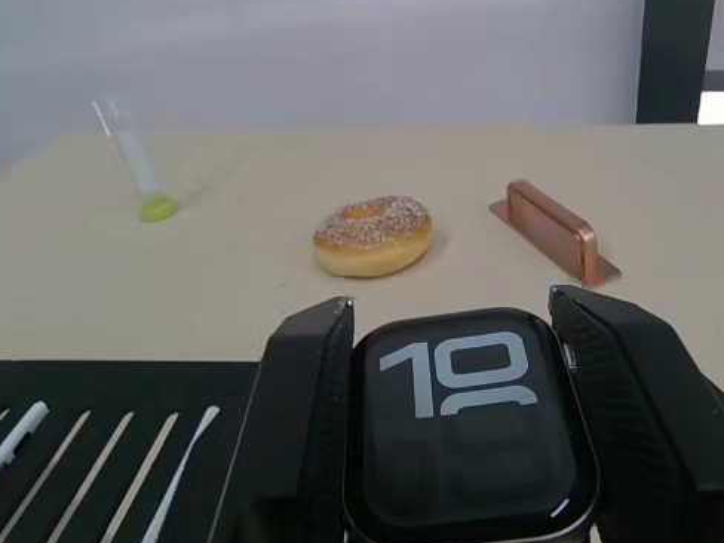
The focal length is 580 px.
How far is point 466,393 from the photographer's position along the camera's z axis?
8.1 centimetres

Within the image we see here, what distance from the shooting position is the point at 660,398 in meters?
0.062

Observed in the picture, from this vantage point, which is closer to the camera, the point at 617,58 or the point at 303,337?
the point at 303,337

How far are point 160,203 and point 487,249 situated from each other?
0.327m

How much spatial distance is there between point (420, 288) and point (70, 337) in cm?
26.0

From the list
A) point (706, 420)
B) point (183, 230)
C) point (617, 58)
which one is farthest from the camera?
point (617, 58)

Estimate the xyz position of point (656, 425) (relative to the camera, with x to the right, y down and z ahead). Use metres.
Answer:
(0.031, 0.016, 0.060)

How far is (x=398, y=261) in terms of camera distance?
1.403 feet

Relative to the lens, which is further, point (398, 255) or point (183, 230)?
point (183, 230)

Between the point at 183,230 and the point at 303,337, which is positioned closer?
the point at 303,337

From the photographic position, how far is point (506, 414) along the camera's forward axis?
0.077 metres

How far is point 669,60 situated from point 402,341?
709mm

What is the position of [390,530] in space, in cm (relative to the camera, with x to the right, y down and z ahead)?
(0.3, 3.1, 7.1)

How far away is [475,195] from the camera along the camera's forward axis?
510 millimetres

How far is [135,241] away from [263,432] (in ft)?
1.727

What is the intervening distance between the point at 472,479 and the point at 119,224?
0.570 meters

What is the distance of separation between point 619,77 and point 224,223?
0.524 m

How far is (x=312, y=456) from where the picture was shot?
62 millimetres

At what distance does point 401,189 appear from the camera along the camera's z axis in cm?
54.2

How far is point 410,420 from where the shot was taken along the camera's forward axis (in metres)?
0.080

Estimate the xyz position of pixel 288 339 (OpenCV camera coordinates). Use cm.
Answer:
(-1.0, 0.9, 7.9)

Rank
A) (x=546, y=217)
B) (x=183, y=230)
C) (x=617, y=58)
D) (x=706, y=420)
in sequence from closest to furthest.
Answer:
1. (x=706, y=420)
2. (x=546, y=217)
3. (x=183, y=230)
4. (x=617, y=58)

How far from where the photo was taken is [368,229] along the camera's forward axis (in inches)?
17.05
